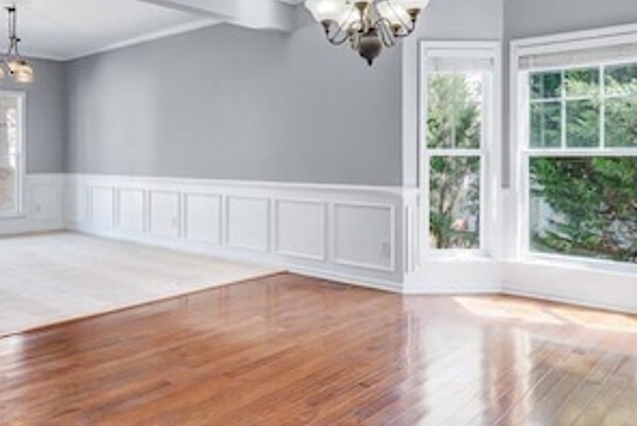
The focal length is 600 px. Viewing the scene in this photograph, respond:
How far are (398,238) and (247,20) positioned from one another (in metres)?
2.44

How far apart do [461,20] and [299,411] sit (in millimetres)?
3757

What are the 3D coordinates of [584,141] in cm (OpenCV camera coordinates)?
(211, -61, 513)

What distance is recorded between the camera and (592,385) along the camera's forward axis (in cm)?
350

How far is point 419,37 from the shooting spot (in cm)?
526

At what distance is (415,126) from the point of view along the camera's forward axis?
5.37 m

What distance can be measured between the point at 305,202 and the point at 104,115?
154 inches

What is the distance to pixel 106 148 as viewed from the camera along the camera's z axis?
830cm

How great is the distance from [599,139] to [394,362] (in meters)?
2.67

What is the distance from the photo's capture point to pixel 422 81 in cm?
532

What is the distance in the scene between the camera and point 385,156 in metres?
5.47

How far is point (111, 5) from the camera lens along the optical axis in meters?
5.79

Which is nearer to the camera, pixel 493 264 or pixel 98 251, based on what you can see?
pixel 493 264

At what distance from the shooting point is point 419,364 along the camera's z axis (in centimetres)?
369

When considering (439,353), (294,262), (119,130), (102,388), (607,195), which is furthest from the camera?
(119,130)

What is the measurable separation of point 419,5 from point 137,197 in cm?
565

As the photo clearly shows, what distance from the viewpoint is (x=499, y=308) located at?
16.5ft

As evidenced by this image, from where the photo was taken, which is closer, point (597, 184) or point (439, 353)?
point (439, 353)

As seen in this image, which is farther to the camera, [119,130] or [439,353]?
[119,130]

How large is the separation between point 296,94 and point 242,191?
51.8 inches

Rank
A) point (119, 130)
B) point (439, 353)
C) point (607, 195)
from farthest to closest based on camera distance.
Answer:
point (119, 130), point (607, 195), point (439, 353)

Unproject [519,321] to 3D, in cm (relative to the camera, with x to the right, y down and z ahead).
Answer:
(142, 76, 469)

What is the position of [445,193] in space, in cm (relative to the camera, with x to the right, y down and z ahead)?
(110, -20, 554)
